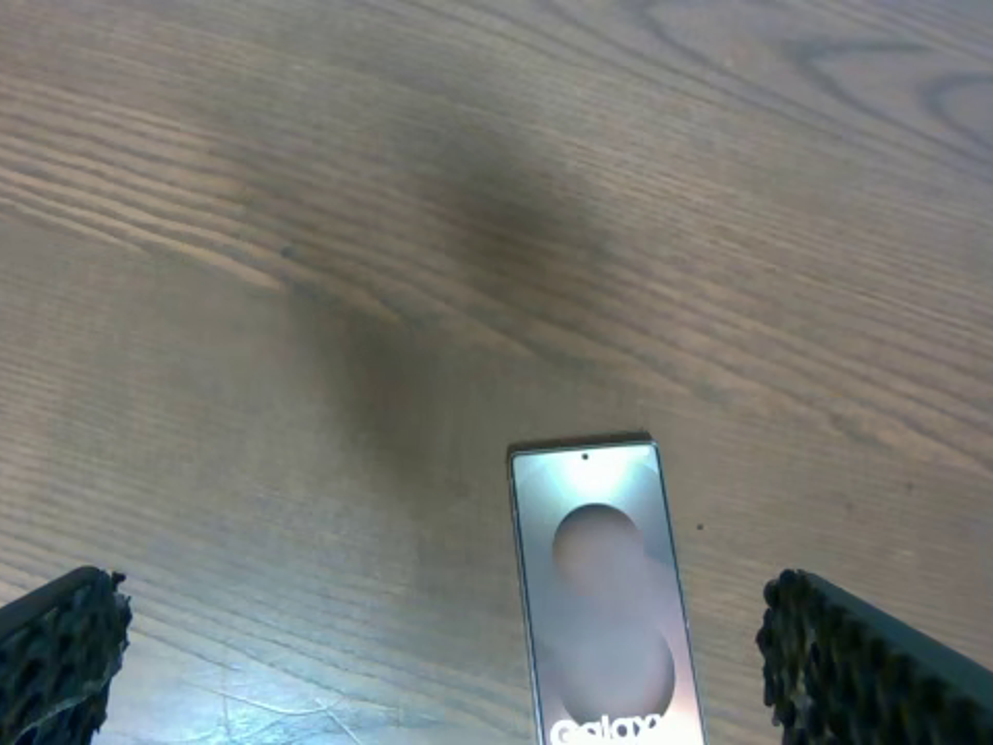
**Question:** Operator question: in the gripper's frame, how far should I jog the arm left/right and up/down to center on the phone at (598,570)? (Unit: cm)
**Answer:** 7.2 cm right, 15.4 cm down.

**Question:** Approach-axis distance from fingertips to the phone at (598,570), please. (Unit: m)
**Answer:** 0.176 m.

